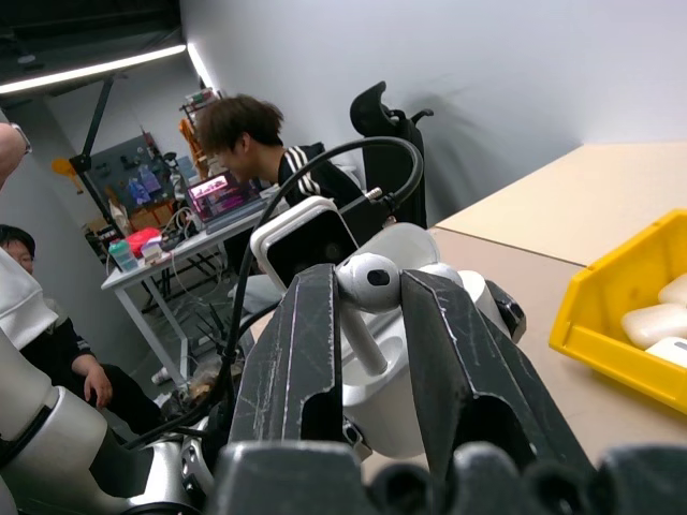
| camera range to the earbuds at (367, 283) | 3.9 inches |
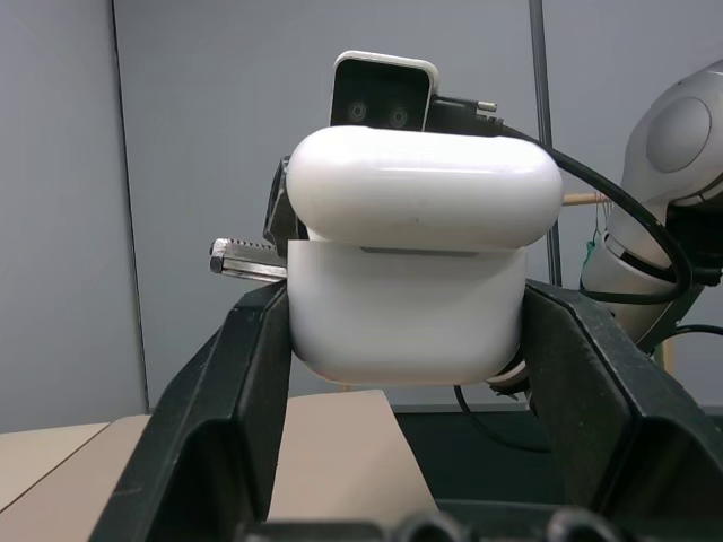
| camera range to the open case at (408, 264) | 3.4 inches |
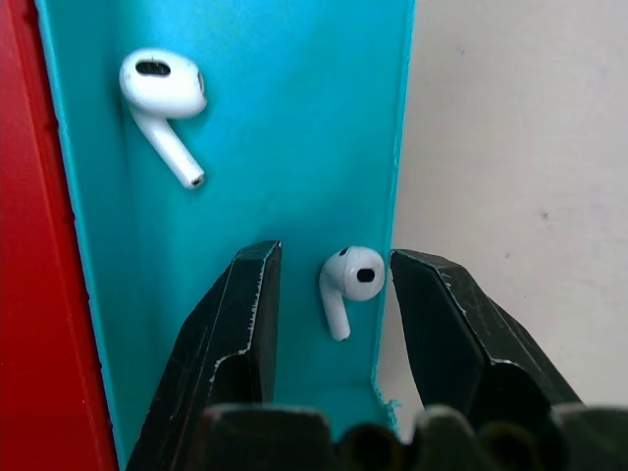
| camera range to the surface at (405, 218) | 4.4 inches |
